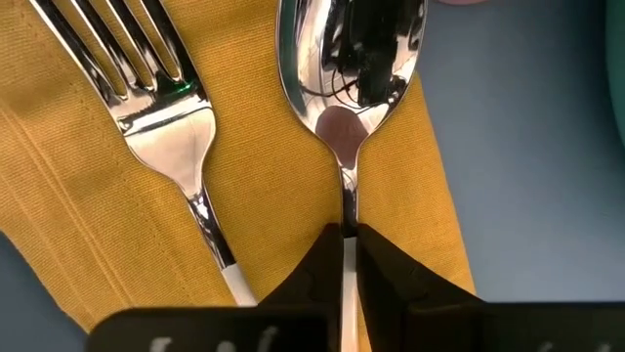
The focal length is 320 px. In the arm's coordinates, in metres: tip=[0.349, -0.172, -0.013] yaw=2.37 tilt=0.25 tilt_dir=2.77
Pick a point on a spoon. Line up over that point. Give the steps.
Spoon: at (353, 67)
Spot straight below the gripper: (344, 234)
Error right in the picture ~ -0.001 m
Error up in the picture ~ 0.054 m
Picture right, in the arm's axes = (cos(yaw), sin(yaw)) = (cos(2.37), sin(2.37)) = (-0.717, 0.697)
Picture up, in the arm's axes = (-sin(yaw), cos(yaw)) = (-0.697, -0.717)
Move = error right * picture right + error up * picture up = -0.001 * (-0.717, 0.697) + 0.054 * (-0.697, -0.717) = (-0.037, -0.039) m
New position = tip + move = (0.349, -0.172) + (-0.037, -0.039) = (0.312, -0.211) m
Distance to move = sqrt((-0.037)**2 + (-0.039)**2) = 0.054 m
Lined up before the move (within 0.02 m)? 0.054 >= 0.02, so no
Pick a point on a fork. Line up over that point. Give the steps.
Fork: at (167, 116)
Spot straight below the gripper: (344, 234)
Error right in the picture ~ -0.052 m
Error up in the picture ~ 0.041 m
Picture right, in the arm's axes = (cos(yaw), sin(yaw)) = (cos(2.37), sin(2.37)) = (-0.717, 0.697)
Picture up, in the arm's axes = (-sin(yaw), cos(yaw)) = (-0.697, -0.717)
Move = error right * picture right + error up * picture up = -0.052 * (-0.717, 0.697) + 0.041 * (-0.697, -0.717) = (0.009, -0.066) m
New position = tip + move = (0.349, -0.172) + (0.009, -0.066) = (0.358, -0.238) m
Distance to move = sqrt(0.009**2 + (-0.066)**2) = 0.067 m
Lined up before the move (within 0.02 m)? 0.067 >= 0.02, so no
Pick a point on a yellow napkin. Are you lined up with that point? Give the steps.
Yellow napkin: at (88, 196)
Spot straight below the gripper: (344, 234)
Error right in the picture ~ -0.075 m
Error up in the picture ~ 0.020 m
Picture right, in the arm's axes = (cos(yaw), sin(yaw)) = (cos(2.37), sin(2.37)) = (-0.717, 0.697)
Picture up, in the arm's axes = (-sin(yaw), cos(yaw)) = (-0.697, -0.717)
Move = error right * picture right + error up * picture up = -0.075 * (-0.717, 0.697) + 0.020 * (-0.697, -0.717) = (0.040, -0.067) m
New position = tip + move = (0.349, -0.172) + (0.040, -0.067) = (0.389, -0.239) m
Distance to move = sqrt(0.040**2 + (-0.067)**2) = 0.078 m
Lined up (within 0.02 m)? 0.078 >= 0.02, so no
